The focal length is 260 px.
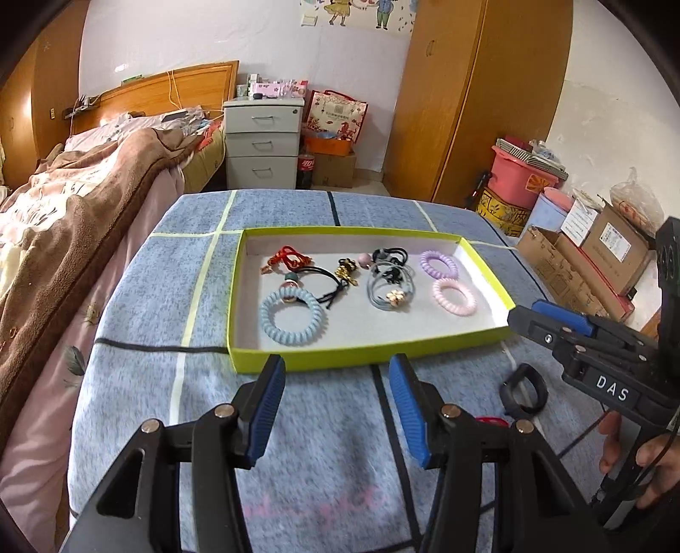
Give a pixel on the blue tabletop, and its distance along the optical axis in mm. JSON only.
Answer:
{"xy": [140, 378], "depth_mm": 156}

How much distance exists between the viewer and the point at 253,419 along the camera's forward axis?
0.241ft

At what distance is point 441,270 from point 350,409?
211mm

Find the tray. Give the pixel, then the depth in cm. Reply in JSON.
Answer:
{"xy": [340, 362], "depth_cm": 18.9}

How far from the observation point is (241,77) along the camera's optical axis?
112.5 centimetres

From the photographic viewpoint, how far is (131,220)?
1.497 feet

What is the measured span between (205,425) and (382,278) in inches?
9.34

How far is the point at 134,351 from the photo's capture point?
0.558ft

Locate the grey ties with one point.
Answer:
(389, 289)

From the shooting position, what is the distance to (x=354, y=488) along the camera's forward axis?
5.38 inches

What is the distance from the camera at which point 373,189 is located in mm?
1667

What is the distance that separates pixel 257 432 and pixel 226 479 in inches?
0.98

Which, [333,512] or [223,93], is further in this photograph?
[223,93]

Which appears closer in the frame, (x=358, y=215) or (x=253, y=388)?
(x=253, y=388)

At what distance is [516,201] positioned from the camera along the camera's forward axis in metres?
0.879

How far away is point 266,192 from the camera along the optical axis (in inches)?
15.27

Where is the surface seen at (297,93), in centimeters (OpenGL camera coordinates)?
(-22.3, 115.0, -117.3)

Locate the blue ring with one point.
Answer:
(293, 317)

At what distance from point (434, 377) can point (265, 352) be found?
0.140 meters

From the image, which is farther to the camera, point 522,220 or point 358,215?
point 522,220

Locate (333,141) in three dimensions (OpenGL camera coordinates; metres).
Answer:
(-0.015, 0.908, -1.387)
